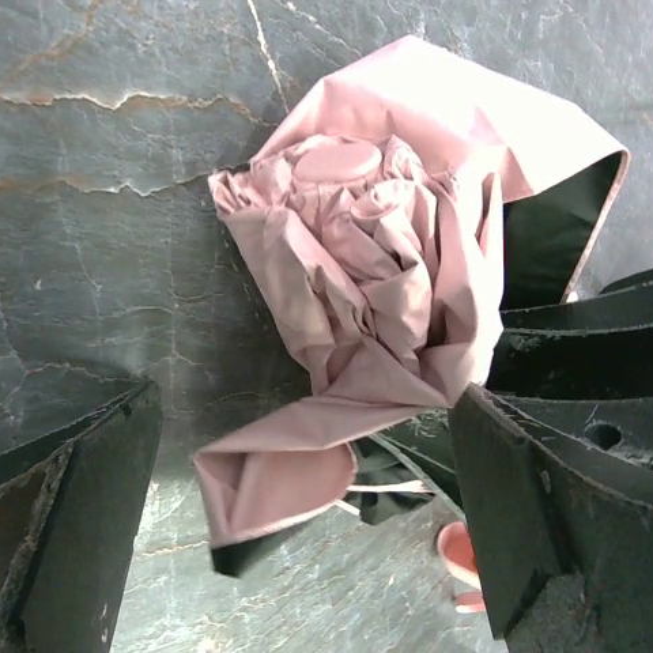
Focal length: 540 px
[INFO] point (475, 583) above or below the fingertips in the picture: below
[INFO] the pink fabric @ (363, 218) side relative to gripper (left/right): right
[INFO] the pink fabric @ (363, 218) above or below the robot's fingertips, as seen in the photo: above
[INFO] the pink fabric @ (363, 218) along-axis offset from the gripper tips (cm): 1.7
